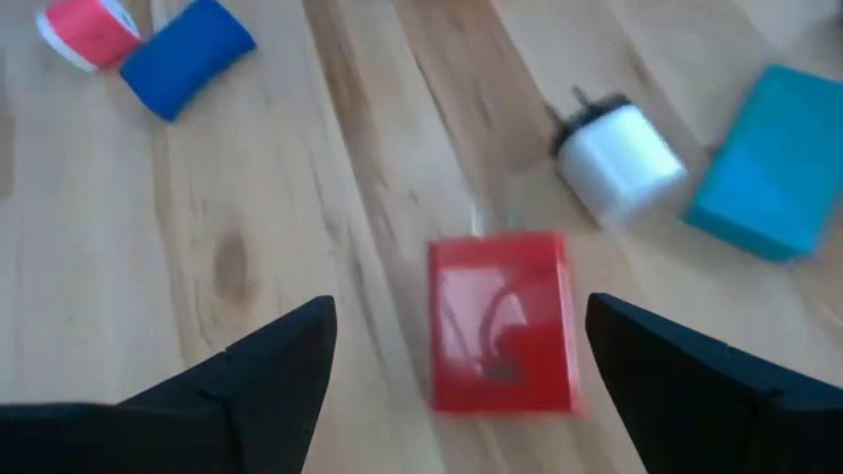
Does the teal block at x=773, y=161 have to shift right or left so it's in the horizontal middle of the photo?
=> left
Would moving right or moving left take the gripper toward the red block at x=502, y=320?
=> right
From what you can see on screen, is the red block at x=502, y=320 up or down from the teal block at x=773, y=161?
=> down
